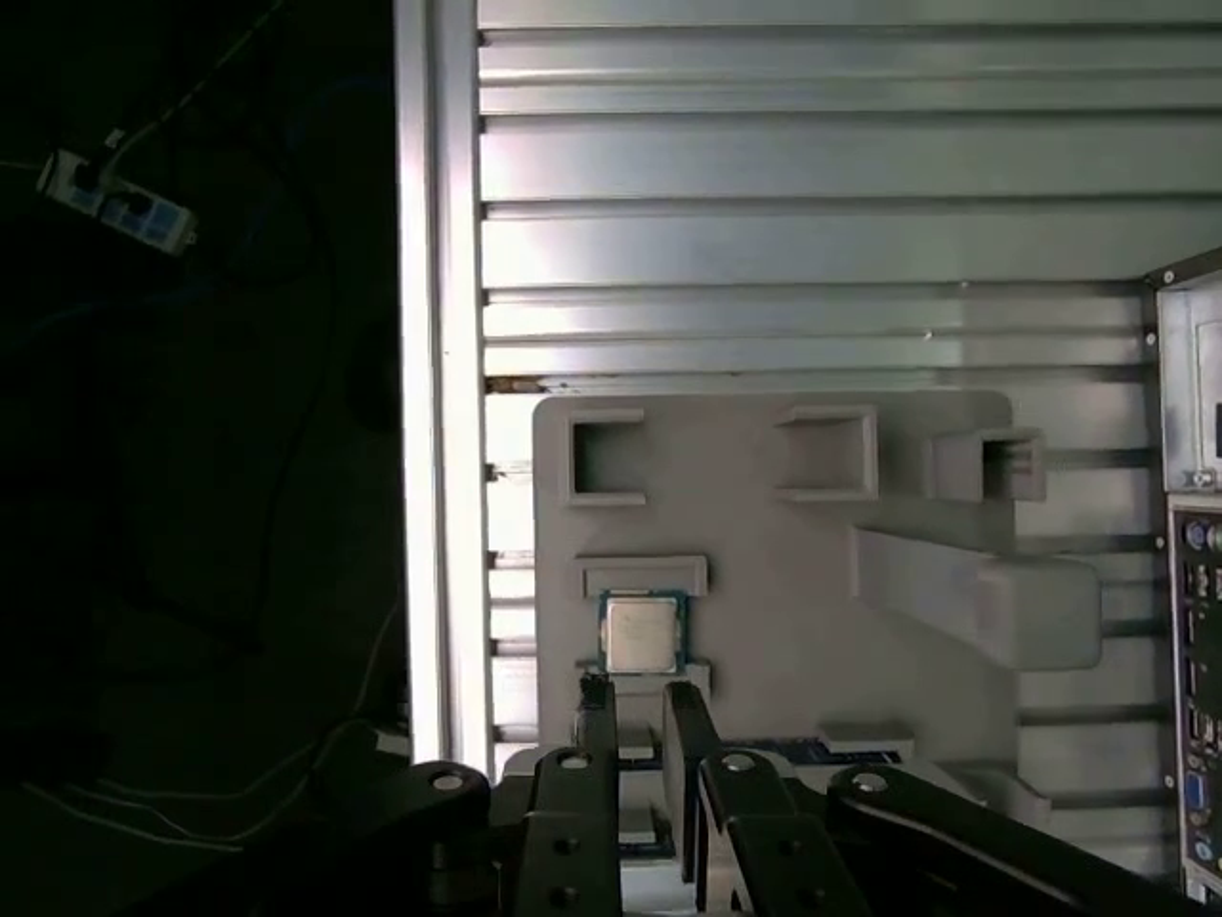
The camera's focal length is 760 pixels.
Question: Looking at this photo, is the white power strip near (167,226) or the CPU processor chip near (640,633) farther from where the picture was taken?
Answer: It's the white power strip.

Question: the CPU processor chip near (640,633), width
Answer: I'd say 3 cm.

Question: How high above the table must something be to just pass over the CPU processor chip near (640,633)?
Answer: Its top is 2 cm up.

